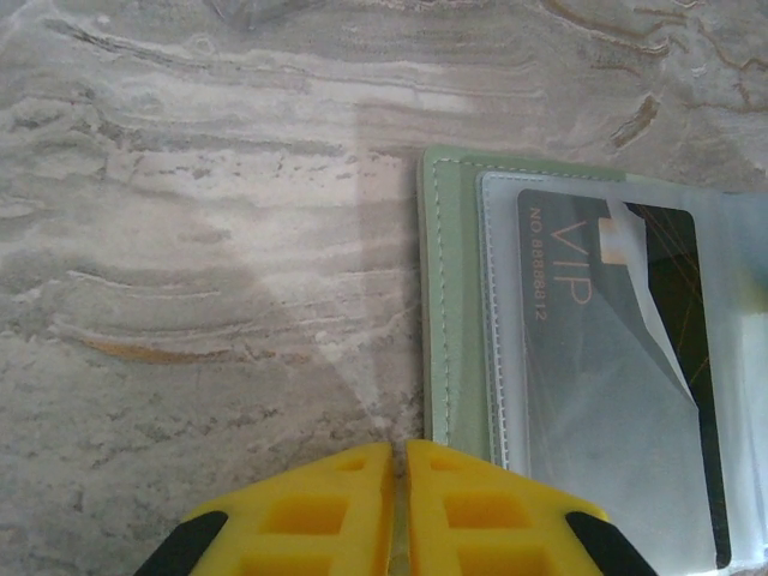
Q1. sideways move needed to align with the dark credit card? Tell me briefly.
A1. 1.5 inches to the right, more or less.

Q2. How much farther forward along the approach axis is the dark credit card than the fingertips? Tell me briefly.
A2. 1.1 inches forward.

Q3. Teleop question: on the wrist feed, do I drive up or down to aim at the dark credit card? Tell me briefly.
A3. Up, in its own frame.

